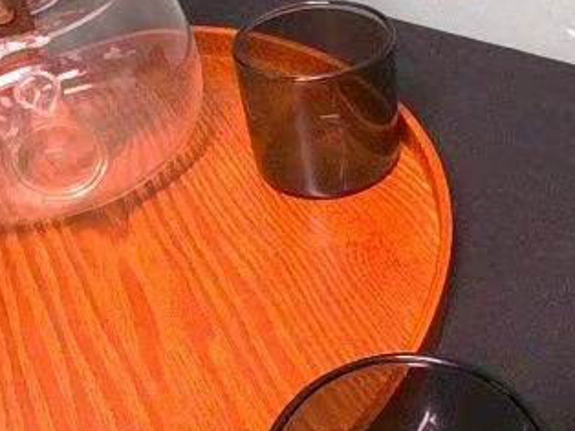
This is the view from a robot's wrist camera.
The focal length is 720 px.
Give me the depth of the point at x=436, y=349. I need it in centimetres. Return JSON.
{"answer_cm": 24.3}
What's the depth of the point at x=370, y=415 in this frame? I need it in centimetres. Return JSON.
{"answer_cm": 18.5}
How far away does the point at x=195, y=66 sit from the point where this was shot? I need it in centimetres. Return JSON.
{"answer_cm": 33.3}
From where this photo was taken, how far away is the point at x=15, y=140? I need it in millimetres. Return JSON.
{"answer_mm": 286}
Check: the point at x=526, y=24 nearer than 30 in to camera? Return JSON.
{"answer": true}
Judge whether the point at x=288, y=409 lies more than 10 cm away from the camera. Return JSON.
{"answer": true}
